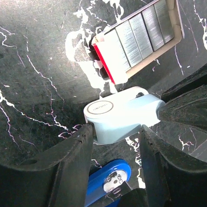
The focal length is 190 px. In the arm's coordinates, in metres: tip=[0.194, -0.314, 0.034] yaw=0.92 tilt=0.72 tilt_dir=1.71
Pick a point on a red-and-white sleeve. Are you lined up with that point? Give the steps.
Red-and-white sleeve: at (141, 36)
Spot straight below the gripper: (115, 127)
Error right in the picture ≈ 0.032 m
Error up in the picture ≈ 0.067 m
Picture right, in the arm's axes = (cos(yaw), sin(yaw)) = (cos(0.92), sin(0.92)) = (0.606, 0.796)
Picture up, in the arm's axes = (-sin(yaw), cos(yaw)) = (-0.796, 0.606)
Move = error right × picture right + error up × picture up = 0.032 × (0.606, 0.796) + 0.067 × (-0.796, 0.606) = (-0.034, 0.066) m
New position = tip + move = (0.194, -0.314) + (-0.034, 0.066) = (0.160, -0.248) m
Length of the move = √((-0.034)² + 0.066²) = 0.074 m
Lined up (within 0.02 m)? 0.074 ≥ 0.02, so no
